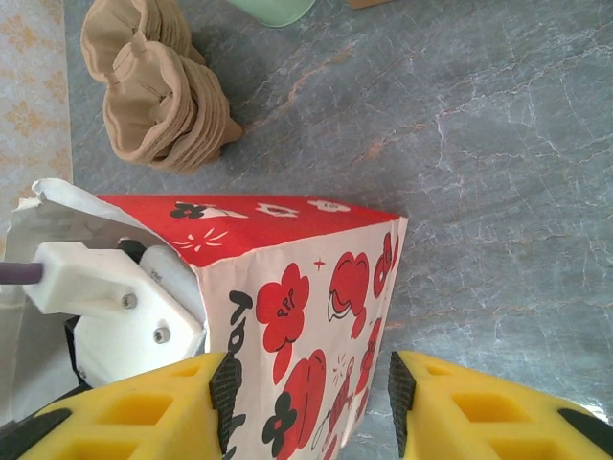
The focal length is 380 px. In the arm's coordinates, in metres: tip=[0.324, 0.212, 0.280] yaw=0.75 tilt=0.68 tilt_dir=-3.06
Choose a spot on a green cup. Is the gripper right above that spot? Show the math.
Green cup: pixel (273, 16)
Spot straight below the gripper: (477, 253)
Error right in the picture ≈ -0.192 m
Error up in the picture ≈ 0.234 m
Picture right, in the arm's axes = (cos(yaw), sin(yaw)) = (cos(0.75), sin(0.75)) = (0.732, 0.682)
Picture up, in the arm's axes = (-sin(yaw), cos(yaw)) = (-0.682, 0.732)
Move = error right × picture right + error up × picture up = -0.192 × (0.732, 0.682) + 0.234 × (-0.682, 0.732) = (-0.300, 0.040) m
Target = tip + move = (0.324, 0.212) + (-0.300, 0.040) = (0.024, 0.252) m
Length of the move = √((-0.300)² + 0.040²) = 0.303 m
Lined up (within 0.02 m)? 0.303 ≥ 0.02, so no
